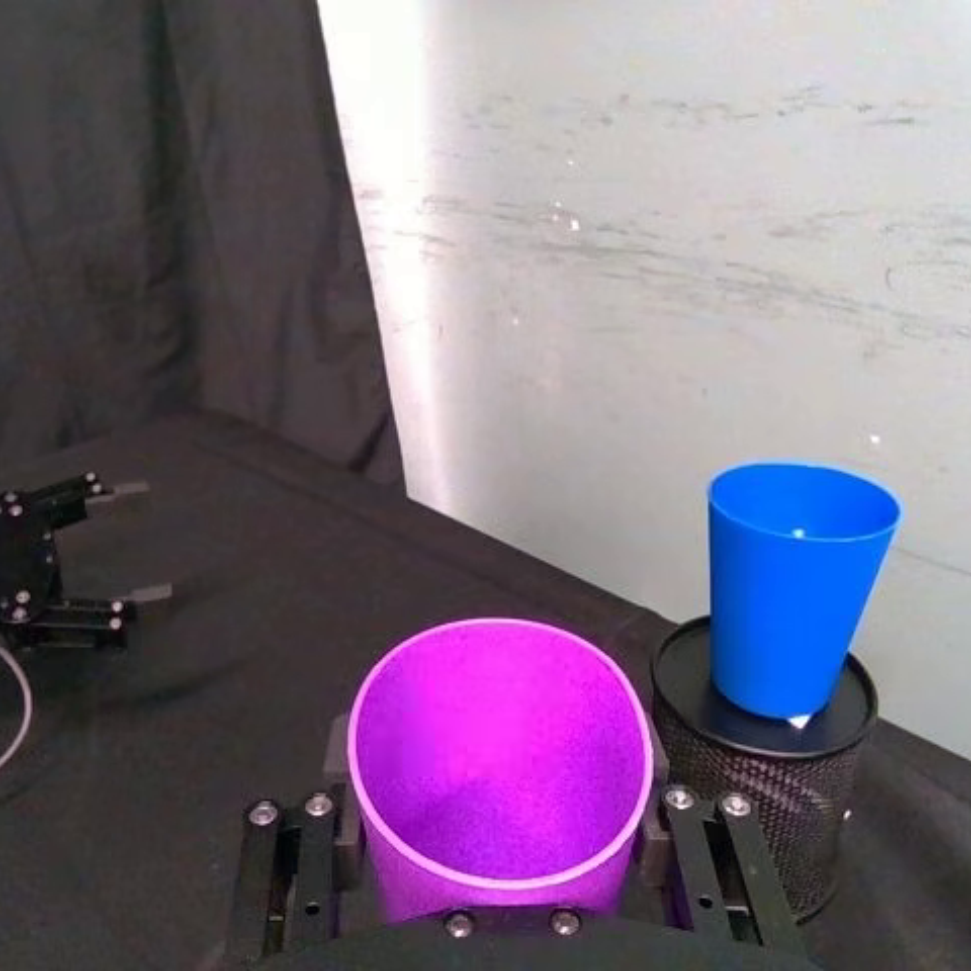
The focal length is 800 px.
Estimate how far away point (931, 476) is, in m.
0.612
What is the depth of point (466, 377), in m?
1.004
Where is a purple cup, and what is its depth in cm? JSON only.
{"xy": [500, 737], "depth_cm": 16.8}
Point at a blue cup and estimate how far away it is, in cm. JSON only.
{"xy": [802, 591], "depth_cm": 26.4}
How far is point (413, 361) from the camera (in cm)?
107.3
